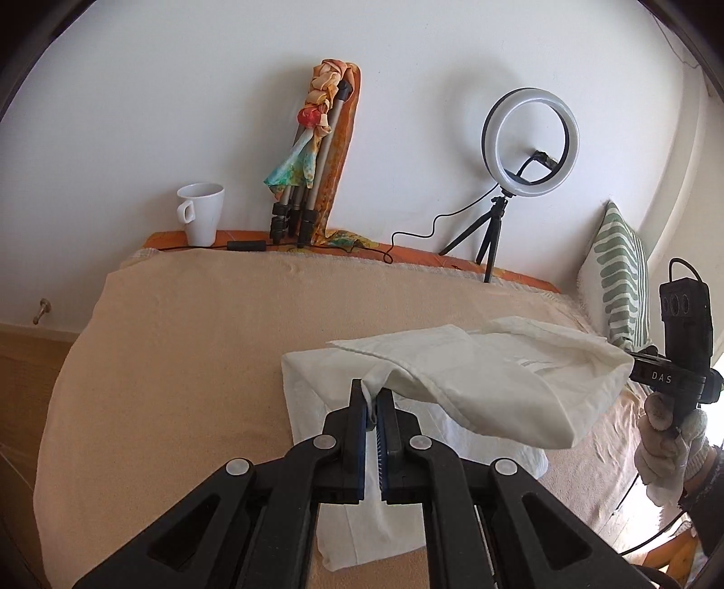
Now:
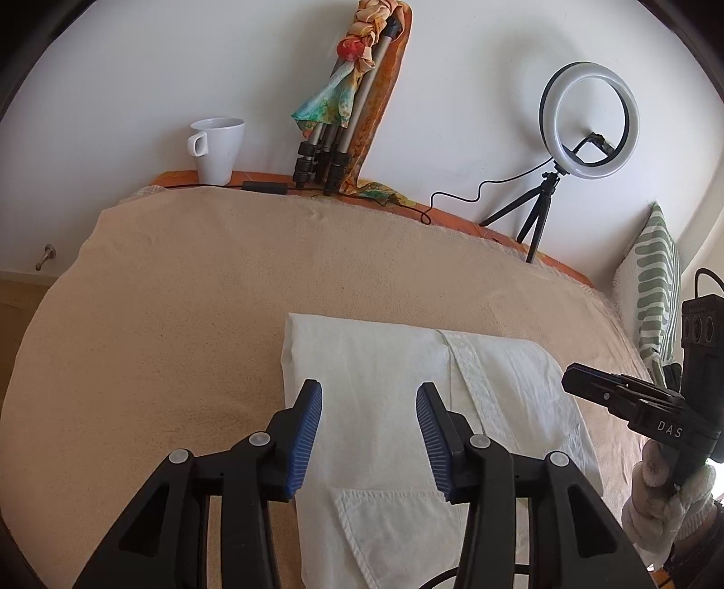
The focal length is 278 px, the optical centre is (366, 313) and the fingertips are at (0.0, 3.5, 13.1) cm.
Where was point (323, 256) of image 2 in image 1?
[303, 305]
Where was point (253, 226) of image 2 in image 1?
[242, 284]
